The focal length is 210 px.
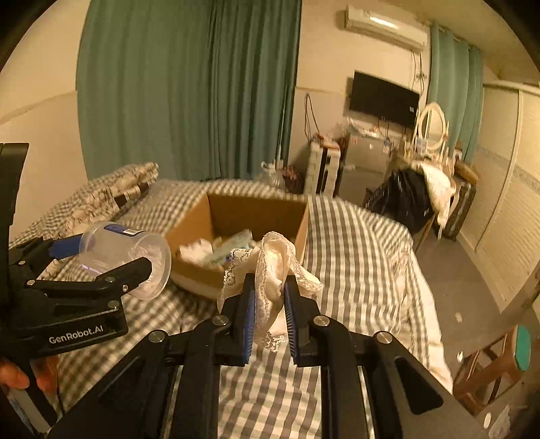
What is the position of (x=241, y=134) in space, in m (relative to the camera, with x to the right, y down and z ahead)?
(-0.316, -1.005, 2.121)

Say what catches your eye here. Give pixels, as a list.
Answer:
- wooden chair (489, 368)
- cream lace cloth (273, 267)

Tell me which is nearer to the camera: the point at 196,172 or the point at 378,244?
the point at 378,244

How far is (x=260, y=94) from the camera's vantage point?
72.98 inches

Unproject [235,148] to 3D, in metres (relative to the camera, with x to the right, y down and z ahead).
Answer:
(-0.393, -0.893, 2.239)

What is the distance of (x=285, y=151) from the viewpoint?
2.150 meters

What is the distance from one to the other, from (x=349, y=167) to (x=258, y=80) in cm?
127.6

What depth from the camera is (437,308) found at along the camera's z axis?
1.042 metres

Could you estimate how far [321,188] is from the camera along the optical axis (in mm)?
1825

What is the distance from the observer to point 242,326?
72 mm

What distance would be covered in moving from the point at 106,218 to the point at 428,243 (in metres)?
2.413

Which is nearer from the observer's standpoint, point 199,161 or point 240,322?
point 240,322

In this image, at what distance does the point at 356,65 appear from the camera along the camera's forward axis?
57.73 inches

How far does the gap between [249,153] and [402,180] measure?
1674 millimetres

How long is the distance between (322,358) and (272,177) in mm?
1671

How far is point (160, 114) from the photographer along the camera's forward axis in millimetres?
1249

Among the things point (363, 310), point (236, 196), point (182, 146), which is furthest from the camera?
point (182, 146)

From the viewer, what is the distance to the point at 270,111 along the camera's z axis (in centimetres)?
197.9
